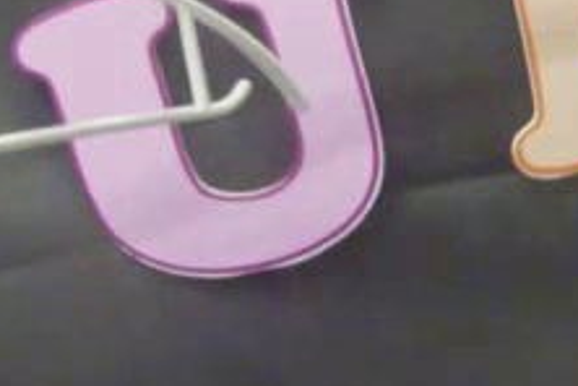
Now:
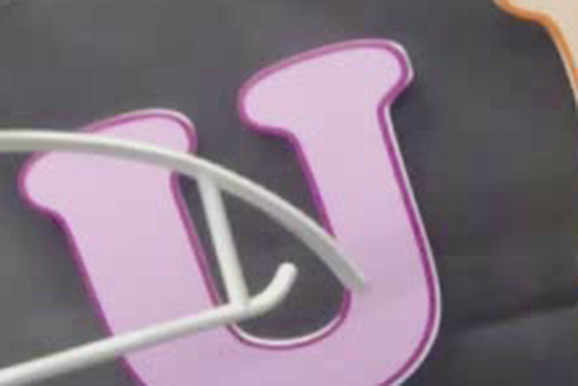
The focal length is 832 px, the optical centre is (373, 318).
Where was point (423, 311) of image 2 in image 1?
[367, 168]
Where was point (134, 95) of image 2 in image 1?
out of view
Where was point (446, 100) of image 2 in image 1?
out of view
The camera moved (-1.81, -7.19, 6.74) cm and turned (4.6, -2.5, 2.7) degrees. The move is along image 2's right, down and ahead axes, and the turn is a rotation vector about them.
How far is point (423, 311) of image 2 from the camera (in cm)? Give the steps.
Match in image 1: (367, 168)
Lens distortion: too large to triangulate
Estimated depth ≈ 59.0 cm
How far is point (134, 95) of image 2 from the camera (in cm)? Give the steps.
Match in image 1: out of view, so can't triangulate
Estimated depth ≈ 56.9 cm
